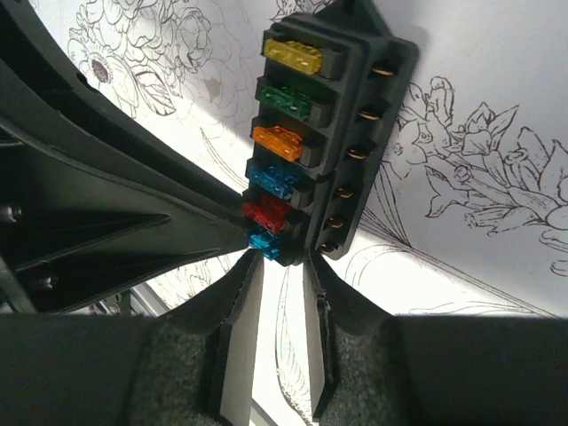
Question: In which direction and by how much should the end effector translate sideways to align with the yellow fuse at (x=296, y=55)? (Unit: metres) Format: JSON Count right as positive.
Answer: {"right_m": 0.009}

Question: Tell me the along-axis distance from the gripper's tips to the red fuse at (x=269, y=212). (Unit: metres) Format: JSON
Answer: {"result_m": 0.010}

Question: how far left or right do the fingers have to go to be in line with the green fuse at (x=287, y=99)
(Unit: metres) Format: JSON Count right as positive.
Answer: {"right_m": 0.006}

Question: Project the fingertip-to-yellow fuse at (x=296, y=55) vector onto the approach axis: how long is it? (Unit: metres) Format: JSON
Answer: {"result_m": 0.025}

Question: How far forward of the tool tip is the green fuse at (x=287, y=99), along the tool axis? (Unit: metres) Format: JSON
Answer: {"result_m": 0.023}

